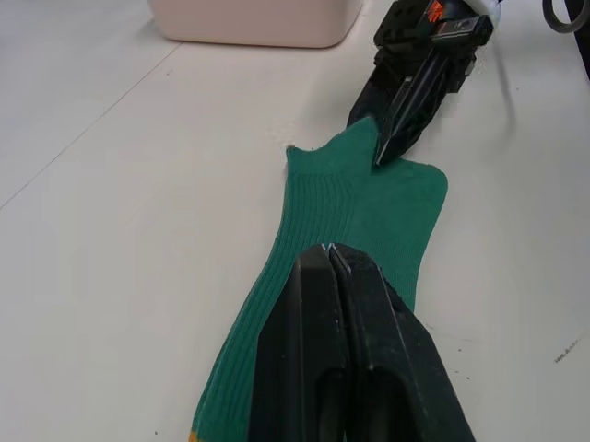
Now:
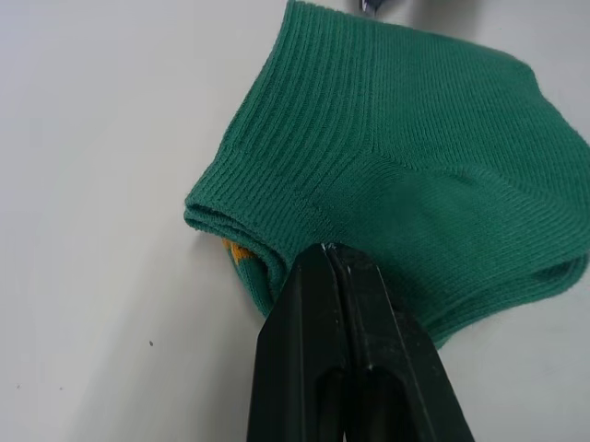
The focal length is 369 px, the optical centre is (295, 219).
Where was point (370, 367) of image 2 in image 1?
on the gripper
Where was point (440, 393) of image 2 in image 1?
on the gripper
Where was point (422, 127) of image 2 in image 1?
hidden
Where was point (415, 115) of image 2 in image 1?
hidden
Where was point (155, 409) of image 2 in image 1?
out of view
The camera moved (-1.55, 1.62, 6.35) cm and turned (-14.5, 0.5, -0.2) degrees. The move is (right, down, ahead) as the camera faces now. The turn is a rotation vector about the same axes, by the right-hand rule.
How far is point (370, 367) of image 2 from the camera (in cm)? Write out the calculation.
Same point in image 1: it moves with the camera, so can't triangulate
Depth ≈ 5.5 cm
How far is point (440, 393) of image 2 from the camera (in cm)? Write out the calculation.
Same point in image 1: it moves with the camera, so can't triangulate
Depth ≈ 5.5 cm
